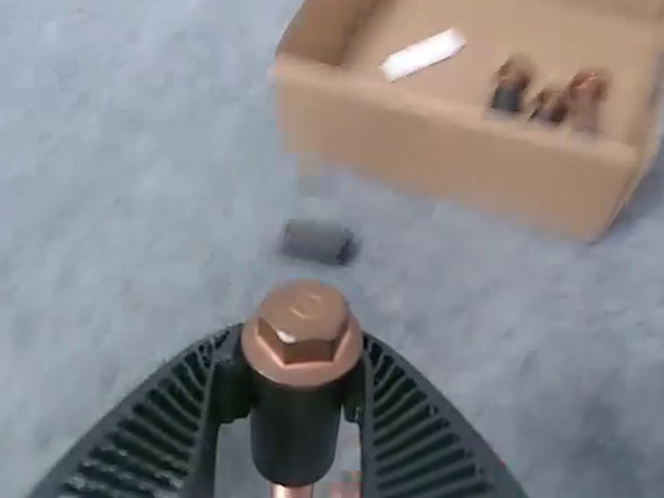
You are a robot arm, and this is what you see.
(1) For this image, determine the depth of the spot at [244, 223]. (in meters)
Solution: 0.357 m.
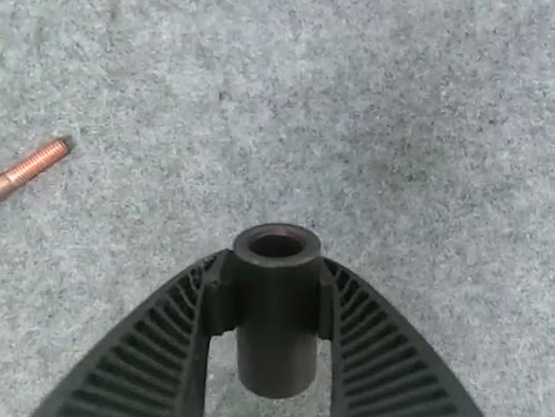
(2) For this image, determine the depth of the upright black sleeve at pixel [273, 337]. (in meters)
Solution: 0.124 m.
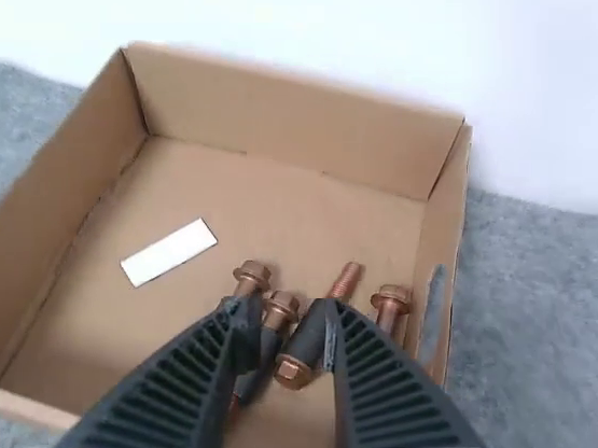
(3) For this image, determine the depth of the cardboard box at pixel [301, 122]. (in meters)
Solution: 0.273 m.
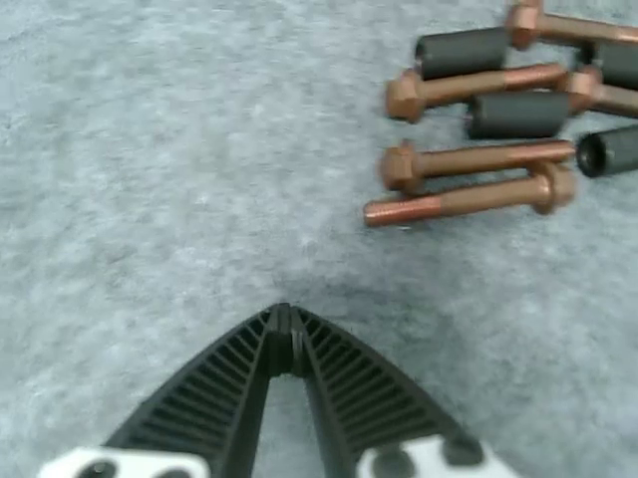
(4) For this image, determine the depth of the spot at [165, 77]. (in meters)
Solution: 0.187 m.
